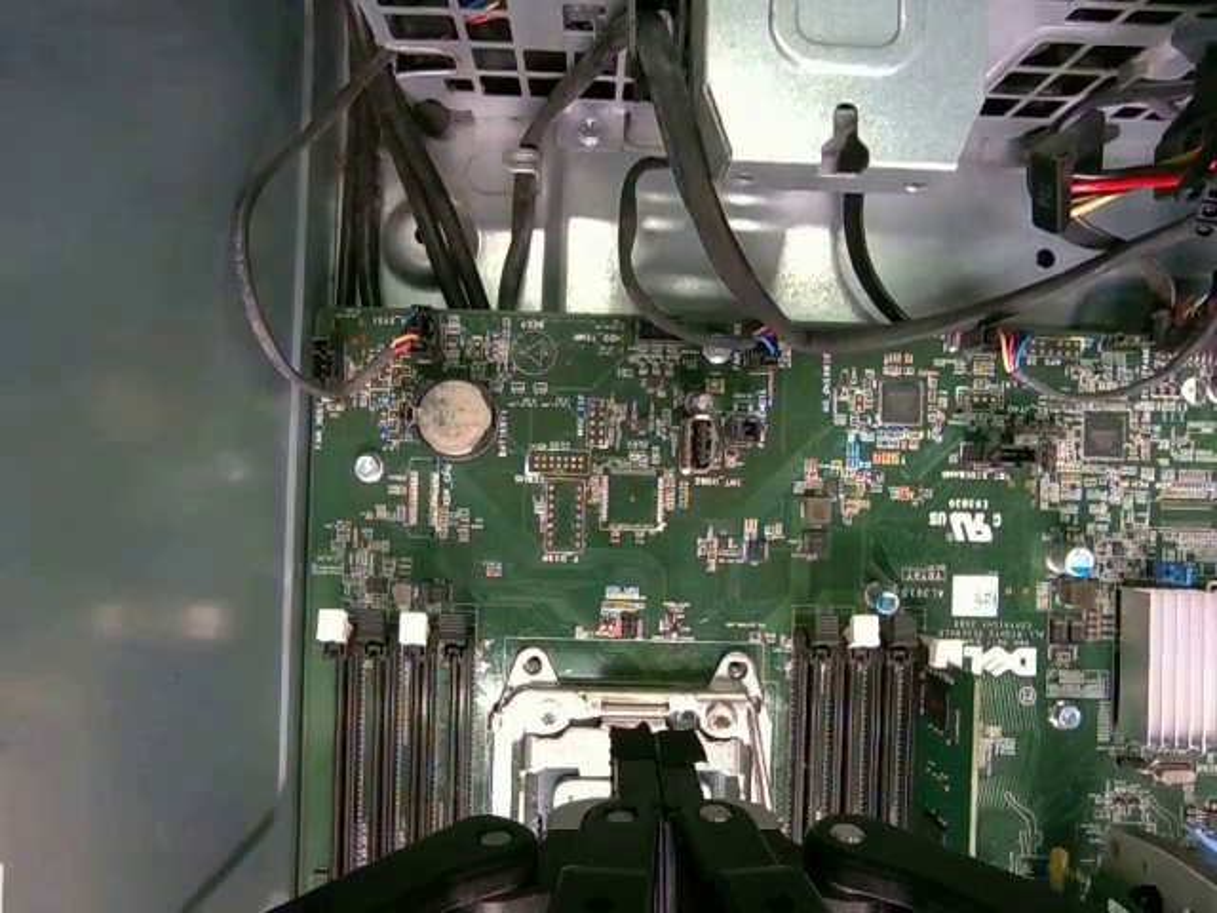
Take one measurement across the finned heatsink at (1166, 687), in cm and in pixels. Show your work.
Physical size ≈ 4.3 cm
Edges: (1166, 590), (1166, 748)
Apparent size = 748 - 590 = 158 px
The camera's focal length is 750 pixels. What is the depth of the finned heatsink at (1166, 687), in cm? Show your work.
Depth = focal length * physical size / apparent size = 750 * 4.3 / 158 = 20.4 cm
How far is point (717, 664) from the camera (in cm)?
20.7
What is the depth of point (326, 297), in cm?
21.2
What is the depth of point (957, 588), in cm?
20.8
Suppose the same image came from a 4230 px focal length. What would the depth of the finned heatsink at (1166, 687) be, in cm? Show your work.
Depth = focal length * physical size / apparent size = 4230 * 4.3 / 158 = 115.1 cm
